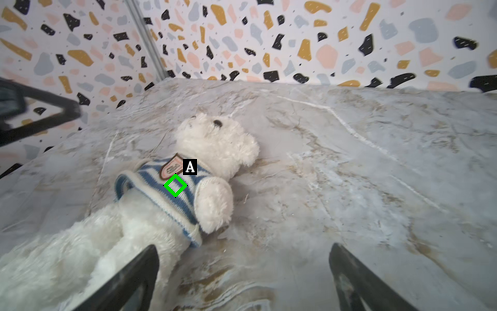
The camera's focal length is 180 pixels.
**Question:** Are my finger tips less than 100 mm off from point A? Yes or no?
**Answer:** no

